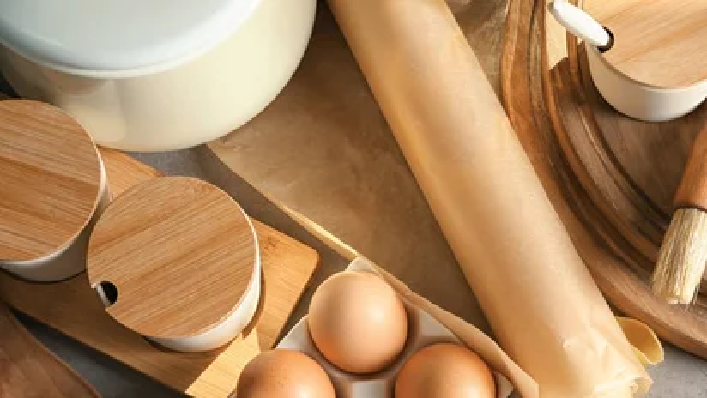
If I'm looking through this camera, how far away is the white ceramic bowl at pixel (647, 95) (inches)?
37.4
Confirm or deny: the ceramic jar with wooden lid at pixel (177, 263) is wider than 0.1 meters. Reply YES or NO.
NO
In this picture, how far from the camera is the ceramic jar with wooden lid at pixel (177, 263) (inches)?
37.1
